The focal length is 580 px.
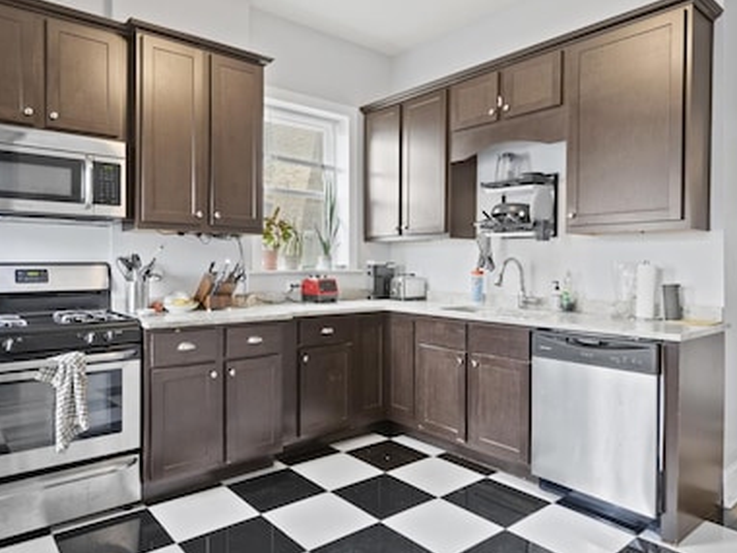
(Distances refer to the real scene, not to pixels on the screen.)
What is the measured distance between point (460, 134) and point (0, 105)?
8.93 ft

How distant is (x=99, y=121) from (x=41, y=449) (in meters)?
1.65

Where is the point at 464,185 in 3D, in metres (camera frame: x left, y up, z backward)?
(-0.69, 0.67, -4.19)

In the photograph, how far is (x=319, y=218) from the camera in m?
4.54

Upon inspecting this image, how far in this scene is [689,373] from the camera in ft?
8.66

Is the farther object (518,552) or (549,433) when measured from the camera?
(549,433)

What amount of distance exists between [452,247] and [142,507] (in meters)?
2.70

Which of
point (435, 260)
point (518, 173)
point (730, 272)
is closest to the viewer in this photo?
point (730, 272)

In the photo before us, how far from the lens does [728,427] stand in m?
3.06

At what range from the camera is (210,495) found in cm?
301

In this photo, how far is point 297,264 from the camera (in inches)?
171

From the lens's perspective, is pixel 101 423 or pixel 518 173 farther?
pixel 518 173

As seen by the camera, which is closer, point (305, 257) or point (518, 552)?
point (518, 552)

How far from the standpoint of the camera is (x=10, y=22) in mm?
2704

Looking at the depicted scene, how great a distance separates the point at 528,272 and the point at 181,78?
99.2 inches

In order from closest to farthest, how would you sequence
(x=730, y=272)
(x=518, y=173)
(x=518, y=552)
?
(x=518, y=552), (x=730, y=272), (x=518, y=173)

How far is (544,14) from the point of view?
3757mm

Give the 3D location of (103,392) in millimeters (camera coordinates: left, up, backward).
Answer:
(1253, -544, -2740)

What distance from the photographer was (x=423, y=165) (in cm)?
421

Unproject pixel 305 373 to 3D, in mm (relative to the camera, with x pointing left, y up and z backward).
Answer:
(388, -583, -3559)

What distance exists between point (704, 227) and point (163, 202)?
287cm

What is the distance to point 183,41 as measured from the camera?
323 cm

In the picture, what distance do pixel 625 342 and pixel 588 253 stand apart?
3.19 feet
